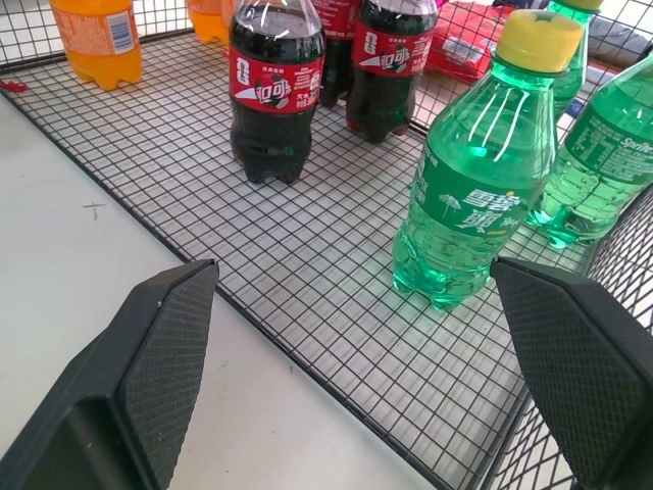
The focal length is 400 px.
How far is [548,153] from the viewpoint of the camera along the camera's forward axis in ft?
0.60

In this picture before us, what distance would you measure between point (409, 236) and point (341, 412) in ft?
0.34

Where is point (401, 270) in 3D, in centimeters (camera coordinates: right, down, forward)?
(4.9, 1.7, 25.6)

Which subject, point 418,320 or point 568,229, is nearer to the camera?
point 418,320

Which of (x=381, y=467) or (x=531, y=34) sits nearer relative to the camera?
(x=531, y=34)

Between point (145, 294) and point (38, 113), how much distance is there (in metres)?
0.36

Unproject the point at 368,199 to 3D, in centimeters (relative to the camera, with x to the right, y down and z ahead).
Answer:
(3.6, -3.5, 33.0)

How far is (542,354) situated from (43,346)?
229mm

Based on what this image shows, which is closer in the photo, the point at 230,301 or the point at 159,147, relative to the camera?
the point at 230,301

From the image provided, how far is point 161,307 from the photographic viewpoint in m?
0.07

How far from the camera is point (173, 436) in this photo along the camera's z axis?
73mm

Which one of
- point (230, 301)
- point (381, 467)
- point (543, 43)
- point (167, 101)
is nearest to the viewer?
point (543, 43)

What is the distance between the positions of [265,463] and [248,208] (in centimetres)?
17.4

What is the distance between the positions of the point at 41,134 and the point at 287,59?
0.728 feet

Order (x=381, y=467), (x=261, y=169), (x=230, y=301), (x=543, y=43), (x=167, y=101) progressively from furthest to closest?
(x=167, y=101) > (x=261, y=169) > (x=230, y=301) > (x=381, y=467) > (x=543, y=43)

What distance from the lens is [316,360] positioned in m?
0.23

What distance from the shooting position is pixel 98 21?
1.068 ft

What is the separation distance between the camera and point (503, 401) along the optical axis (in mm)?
225

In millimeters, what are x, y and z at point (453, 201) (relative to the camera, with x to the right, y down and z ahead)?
(63, -20, 197)

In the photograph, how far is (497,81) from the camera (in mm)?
173

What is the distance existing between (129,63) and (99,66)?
0.089ft

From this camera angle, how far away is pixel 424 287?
0.25 m

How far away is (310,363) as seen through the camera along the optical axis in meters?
0.23
